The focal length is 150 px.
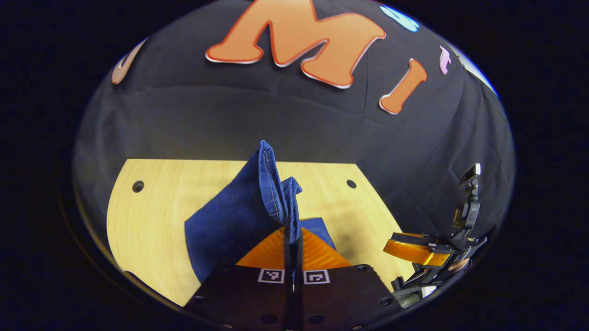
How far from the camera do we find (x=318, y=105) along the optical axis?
0.374m

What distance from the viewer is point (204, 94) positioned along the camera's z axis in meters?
0.280

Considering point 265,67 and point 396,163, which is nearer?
point 265,67

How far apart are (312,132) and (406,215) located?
101.8cm

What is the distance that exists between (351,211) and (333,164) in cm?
24.9

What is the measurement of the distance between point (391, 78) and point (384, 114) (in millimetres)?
145

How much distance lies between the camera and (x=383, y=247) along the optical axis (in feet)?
1.268

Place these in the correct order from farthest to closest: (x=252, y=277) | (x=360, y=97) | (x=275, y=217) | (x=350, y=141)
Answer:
(x=350, y=141)
(x=360, y=97)
(x=275, y=217)
(x=252, y=277)

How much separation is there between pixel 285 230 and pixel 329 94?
0.384 m

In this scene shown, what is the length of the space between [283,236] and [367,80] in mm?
453

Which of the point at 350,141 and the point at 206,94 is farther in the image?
the point at 350,141

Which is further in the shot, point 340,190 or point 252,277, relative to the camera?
point 340,190

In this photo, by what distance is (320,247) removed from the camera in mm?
99

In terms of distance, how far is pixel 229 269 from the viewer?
5.8 cm

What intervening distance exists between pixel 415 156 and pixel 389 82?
0.436 m

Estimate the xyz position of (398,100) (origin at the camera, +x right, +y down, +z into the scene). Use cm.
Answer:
(33.3, -24.6, 33.3)

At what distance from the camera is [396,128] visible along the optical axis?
0.422 m

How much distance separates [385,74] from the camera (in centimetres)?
27.0

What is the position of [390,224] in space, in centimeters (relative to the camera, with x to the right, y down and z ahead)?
(44.4, 28.7, 52.1)

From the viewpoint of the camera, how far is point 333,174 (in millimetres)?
575

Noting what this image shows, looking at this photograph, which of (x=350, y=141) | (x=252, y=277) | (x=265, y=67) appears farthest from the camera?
(x=350, y=141)

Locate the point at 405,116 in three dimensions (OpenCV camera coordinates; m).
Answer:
(0.389, -0.205, 0.374)

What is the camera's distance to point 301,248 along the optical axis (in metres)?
0.099
